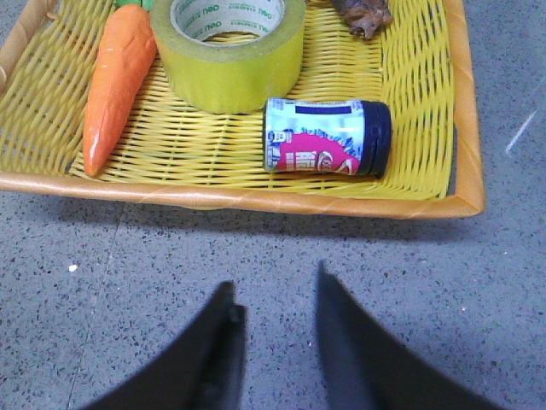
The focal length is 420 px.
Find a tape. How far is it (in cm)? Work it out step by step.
Position in the image: (229, 52)
Opposite edges: (159, 56), (302, 56)
Apparent span = 302 - 159 = 143 px
Real span: about 10.3 cm
Distance from the camera = focal length * real span / apparent span = 420 * 10.3 / 143 = 30.3 cm
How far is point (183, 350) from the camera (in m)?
0.079
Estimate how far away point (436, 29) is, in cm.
29.4
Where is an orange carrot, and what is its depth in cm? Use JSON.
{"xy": [114, 81], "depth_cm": 29.7}
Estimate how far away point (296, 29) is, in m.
0.291
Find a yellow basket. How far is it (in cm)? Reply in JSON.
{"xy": [256, 201], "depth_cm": 21.5}
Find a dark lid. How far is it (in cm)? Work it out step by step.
Position in the image: (376, 138)
Opposite edges: (374, 175), (377, 101)
Apparent span = sqrt((377 - 374)^2 + (175 - 101)^2) = 74 px
Real span: about 4.5 cm
Distance from the camera = focal length * real span / apparent span = 420 * 4.5 / 74 = 25.5 cm
